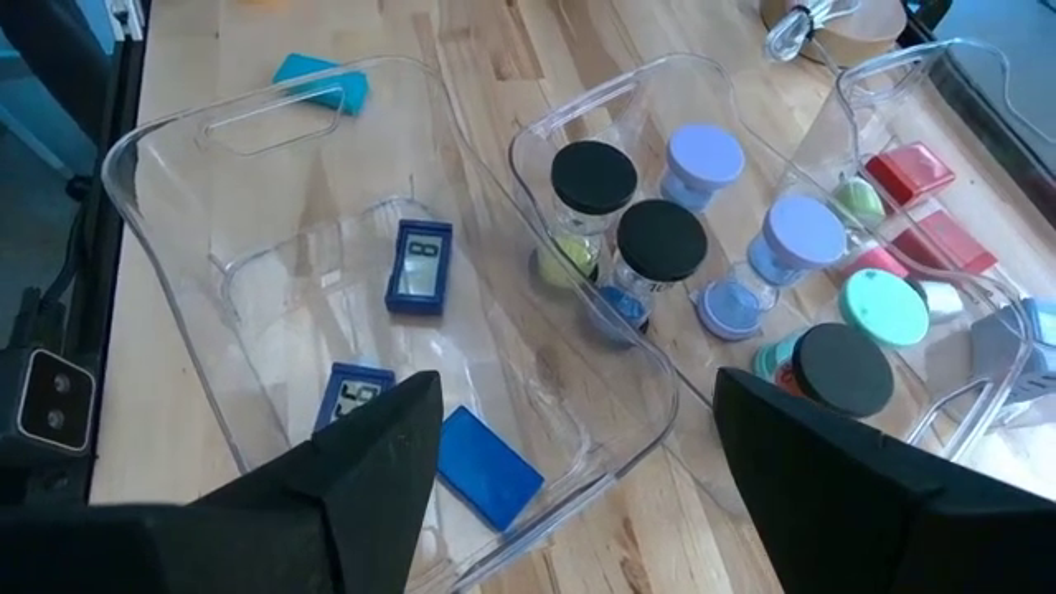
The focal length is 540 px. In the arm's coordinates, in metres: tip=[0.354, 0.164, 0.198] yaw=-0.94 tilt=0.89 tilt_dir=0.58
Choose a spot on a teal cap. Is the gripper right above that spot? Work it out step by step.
Teal cap: at (881, 304)
Spot straight below the gripper: (532, 525)
Offset right in the picture ~ 0.171 m
Offset up in the picture ~ 0.094 m
Picture right, in the arm's axes = (cos(yaw), sin(yaw)) = (cos(-0.94), sin(-0.94)) = (0.590, -0.808)
Picture up, in the arm's axes = (-sin(yaw), cos(yaw)) = (0.808, 0.590)
Move = offset right * picture right + offset up * picture up = 0.171 * (0.590, -0.808) + 0.094 * (0.808, 0.590) = (0.177, -0.083) m
New position = tip + move = (0.354, 0.164) + (0.177, -0.083) = (0.531, 0.081) m
Distance to move = sqrt(0.177**2 + (-0.083)**2) = 0.195 m
Lined up (within 0.02 m)? 0.195 >= 0.02, so no
